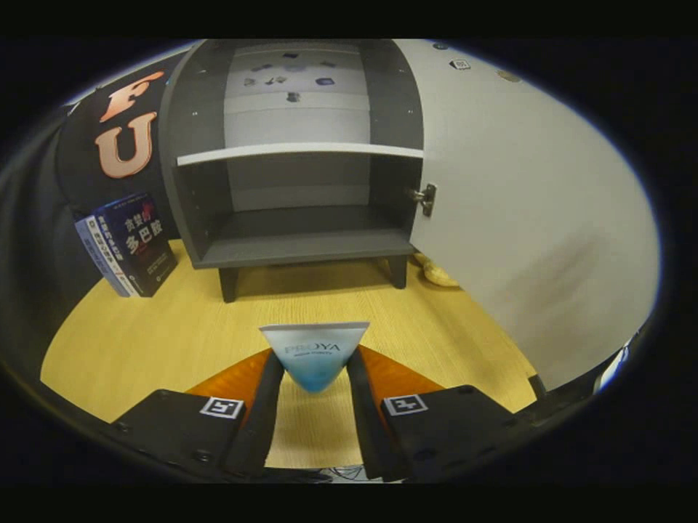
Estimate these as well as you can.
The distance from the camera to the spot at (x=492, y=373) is 29.5 cm.
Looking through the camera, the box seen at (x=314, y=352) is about 12.6 cm away.
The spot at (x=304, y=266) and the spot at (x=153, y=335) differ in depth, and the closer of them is the spot at (x=153, y=335).
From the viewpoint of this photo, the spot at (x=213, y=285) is 46.0 cm away.
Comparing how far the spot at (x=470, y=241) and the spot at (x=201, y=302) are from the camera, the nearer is the spot at (x=470, y=241).
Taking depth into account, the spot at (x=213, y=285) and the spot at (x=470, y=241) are 50.1 cm apart.
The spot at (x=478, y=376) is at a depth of 29.2 cm.
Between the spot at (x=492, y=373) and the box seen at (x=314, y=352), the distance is 34.2 cm.
